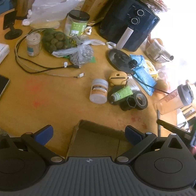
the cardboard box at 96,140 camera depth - 29 cm
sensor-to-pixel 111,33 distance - 47 cm
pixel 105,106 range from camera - 35 cm
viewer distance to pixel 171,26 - 57 cm
